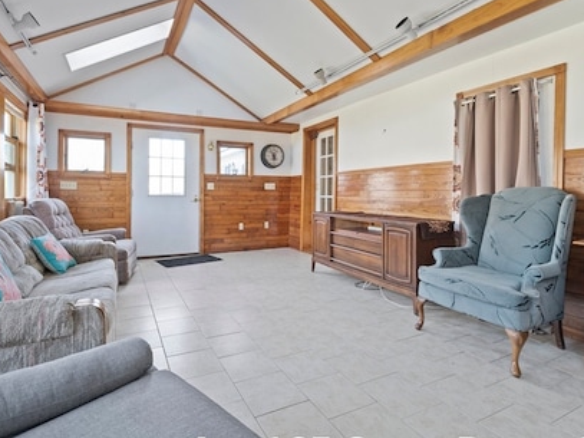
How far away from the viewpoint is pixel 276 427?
5.39ft

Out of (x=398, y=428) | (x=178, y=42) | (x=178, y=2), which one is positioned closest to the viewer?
(x=398, y=428)

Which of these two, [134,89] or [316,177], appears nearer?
[134,89]

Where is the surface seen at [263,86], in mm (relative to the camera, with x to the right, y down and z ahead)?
(-438, -1926, 5008)

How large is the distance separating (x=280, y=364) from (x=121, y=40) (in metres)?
4.08

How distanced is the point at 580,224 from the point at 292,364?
2.30 m

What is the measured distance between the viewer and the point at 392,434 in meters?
1.65

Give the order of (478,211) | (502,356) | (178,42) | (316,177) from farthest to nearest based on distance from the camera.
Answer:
(316,177), (178,42), (478,211), (502,356)

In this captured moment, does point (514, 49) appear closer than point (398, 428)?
No

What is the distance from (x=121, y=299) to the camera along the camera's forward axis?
327 cm

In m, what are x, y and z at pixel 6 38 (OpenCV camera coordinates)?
(-2.47, -1.56, 2.76)

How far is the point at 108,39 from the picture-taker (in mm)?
3732

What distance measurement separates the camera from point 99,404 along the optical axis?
3.29 feet

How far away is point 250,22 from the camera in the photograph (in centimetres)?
379

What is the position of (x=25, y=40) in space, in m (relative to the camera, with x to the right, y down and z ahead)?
(-2.28, -1.52, 2.74)

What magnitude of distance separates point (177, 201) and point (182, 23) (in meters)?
2.62

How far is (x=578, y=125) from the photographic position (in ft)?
9.02

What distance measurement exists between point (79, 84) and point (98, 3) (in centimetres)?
220

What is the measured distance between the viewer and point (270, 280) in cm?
413

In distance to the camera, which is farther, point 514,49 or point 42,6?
point 514,49

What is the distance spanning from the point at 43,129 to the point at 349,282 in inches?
170

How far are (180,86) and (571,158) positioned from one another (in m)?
4.88

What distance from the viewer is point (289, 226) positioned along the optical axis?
649cm
